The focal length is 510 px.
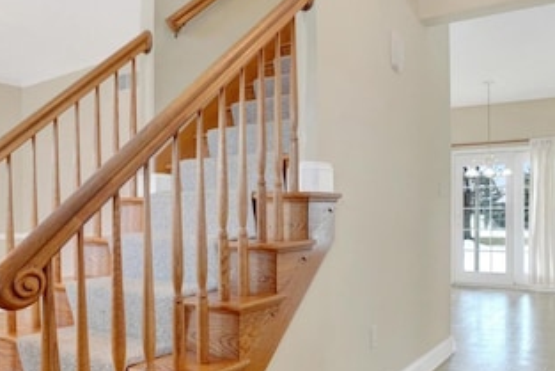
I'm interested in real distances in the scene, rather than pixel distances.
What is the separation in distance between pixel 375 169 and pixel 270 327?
1168 mm

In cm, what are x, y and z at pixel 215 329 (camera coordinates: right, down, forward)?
(-21, 49, 171)

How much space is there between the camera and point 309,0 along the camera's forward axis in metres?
2.22

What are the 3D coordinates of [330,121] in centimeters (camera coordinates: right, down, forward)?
(24, -28, 228)

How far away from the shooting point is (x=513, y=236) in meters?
7.11

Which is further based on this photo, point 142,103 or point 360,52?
point 142,103

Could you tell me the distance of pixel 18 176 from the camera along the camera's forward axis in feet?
20.1

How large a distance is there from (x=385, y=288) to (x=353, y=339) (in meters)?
0.44

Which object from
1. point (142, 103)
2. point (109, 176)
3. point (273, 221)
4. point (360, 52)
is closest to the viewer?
point (109, 176)

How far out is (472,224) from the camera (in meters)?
7.50

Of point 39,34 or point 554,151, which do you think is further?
point 554,151

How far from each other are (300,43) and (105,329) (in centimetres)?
144

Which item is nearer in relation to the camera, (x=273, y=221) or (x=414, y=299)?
(x=273, y=221)

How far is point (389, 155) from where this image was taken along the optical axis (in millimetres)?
2838

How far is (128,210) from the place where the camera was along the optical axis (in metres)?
2.80

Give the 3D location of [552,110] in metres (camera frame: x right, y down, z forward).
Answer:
(3.78, -1.01, 6.86)

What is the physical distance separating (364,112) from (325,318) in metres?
1.04

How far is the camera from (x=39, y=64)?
18.6 ft

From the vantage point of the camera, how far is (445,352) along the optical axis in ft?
11.8

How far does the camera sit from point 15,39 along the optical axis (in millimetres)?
4931

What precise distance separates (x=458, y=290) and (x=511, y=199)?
1.52 meters

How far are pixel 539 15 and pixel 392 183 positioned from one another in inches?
91.9

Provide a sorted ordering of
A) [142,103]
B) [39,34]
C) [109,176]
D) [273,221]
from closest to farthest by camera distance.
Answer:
[109,176] → [273,221] → [142,103] → [39,34]
